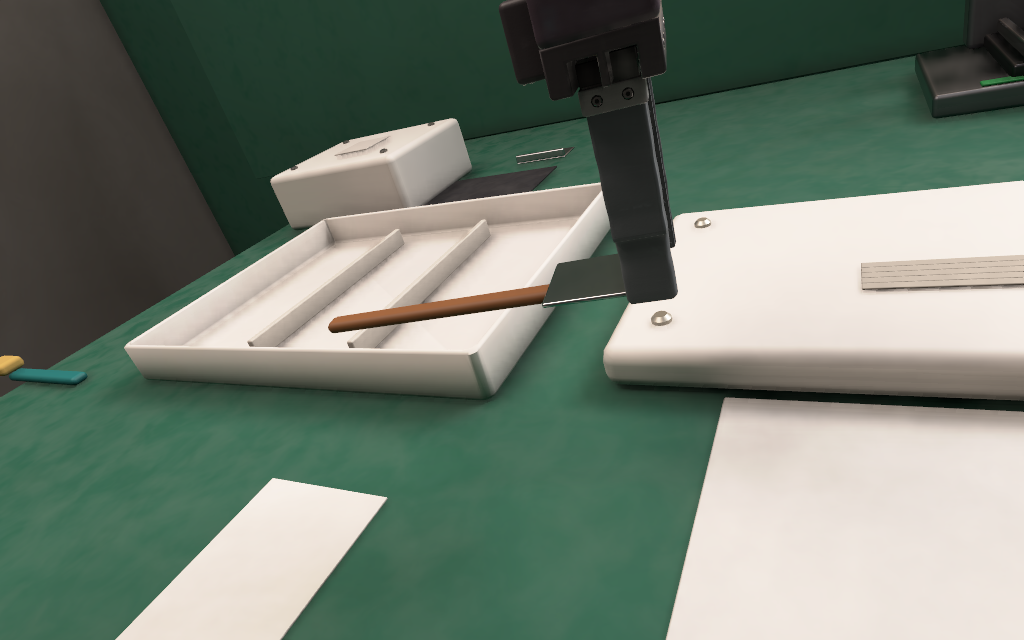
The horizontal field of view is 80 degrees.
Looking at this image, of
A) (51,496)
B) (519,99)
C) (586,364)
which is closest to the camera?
(586,364)

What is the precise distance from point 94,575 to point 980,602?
0.546 metres

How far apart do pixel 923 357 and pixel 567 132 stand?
103.0 centimetres

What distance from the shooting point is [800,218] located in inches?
21.98

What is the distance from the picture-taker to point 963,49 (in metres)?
0.909

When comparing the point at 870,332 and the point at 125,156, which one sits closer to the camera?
the point at 870,332

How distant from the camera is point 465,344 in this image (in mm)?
584

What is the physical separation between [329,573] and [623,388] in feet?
0.798

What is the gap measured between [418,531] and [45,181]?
2420 millimetres

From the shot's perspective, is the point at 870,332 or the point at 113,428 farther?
the point at 113,428

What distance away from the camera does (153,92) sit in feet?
7.969

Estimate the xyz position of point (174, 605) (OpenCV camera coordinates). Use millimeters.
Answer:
(-220, 186, 395)

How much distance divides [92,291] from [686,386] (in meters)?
2.476

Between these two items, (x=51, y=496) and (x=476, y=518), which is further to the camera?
(x=51, y=496)

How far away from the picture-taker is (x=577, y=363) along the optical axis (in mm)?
515

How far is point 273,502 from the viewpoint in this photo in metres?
0.461

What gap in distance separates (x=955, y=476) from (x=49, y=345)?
259.3 cm

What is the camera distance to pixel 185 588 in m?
0.406

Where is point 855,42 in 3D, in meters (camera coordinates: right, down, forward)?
(0.622, -0.502, 1.099)

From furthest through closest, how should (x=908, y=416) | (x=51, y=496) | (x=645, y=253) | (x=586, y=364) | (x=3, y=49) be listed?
(x=3, y=49) → (x=51, y=496) → (x=586, y=364) → (x=908, y=416) → (x=645, y=253)

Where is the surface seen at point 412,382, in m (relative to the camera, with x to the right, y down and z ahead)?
(-0.086, 0.054, 0.527)

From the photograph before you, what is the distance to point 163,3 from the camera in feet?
7.113

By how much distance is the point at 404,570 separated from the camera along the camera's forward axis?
1.216ft
